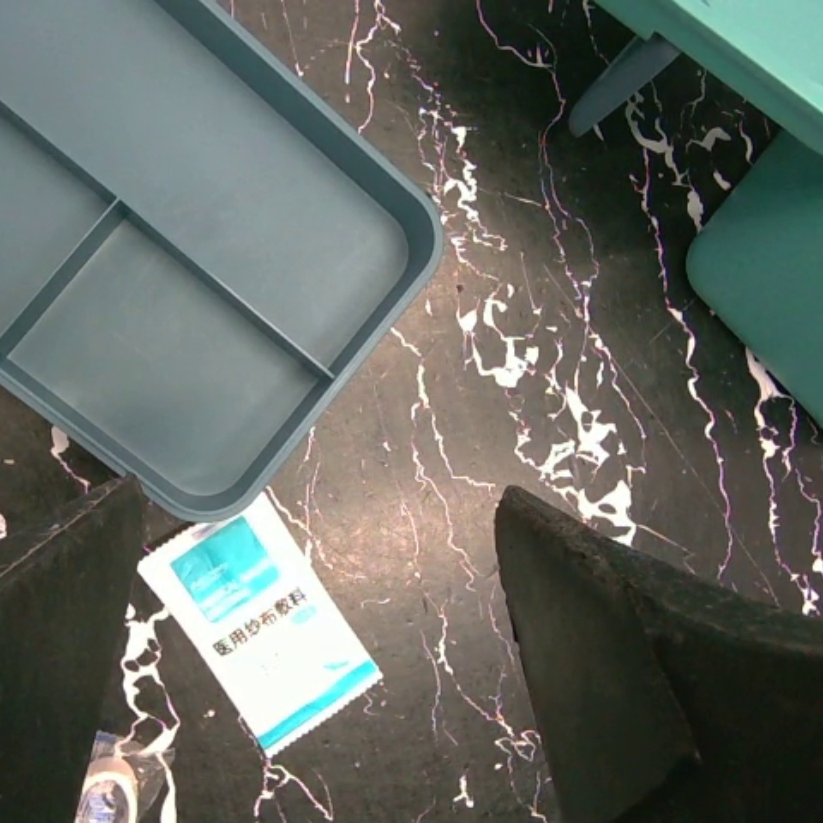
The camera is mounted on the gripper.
> Give the depth of the blue-and-white pack near (239, 583) relative to the camera.
About 27.9 cm.
> Which way is the blue-and-white pack near (239, 583), left or right of the gripper jaws?
Left.
